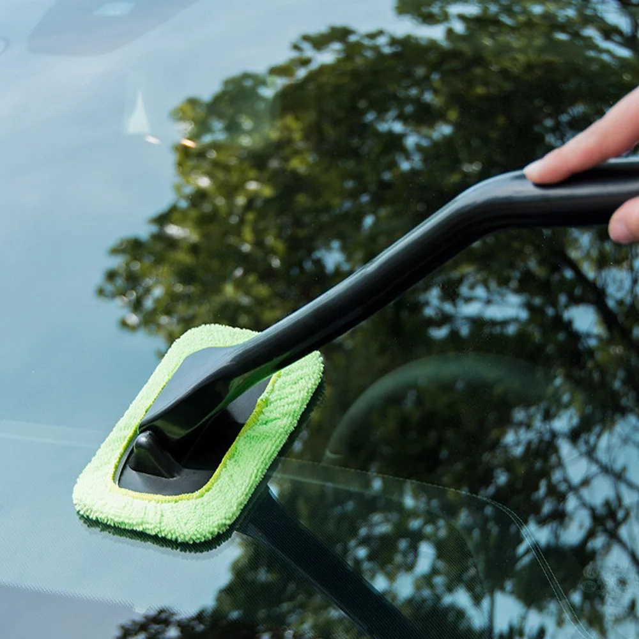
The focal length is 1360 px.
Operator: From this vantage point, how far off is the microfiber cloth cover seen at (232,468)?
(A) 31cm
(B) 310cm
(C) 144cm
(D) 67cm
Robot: (D)
